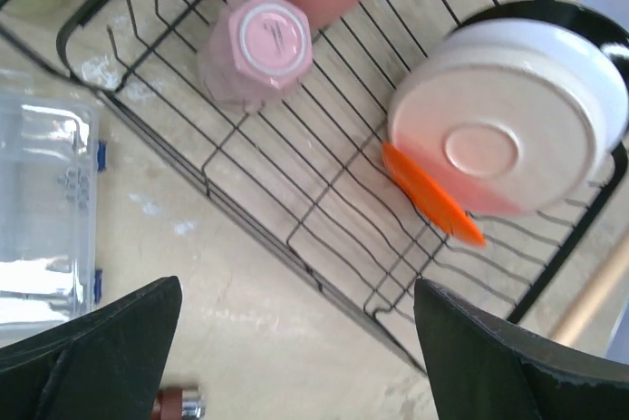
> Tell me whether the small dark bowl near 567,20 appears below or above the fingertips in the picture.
above
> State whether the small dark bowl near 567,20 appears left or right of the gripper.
right
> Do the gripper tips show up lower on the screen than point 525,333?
no
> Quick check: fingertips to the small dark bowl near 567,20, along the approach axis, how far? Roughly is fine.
roughly 10 in
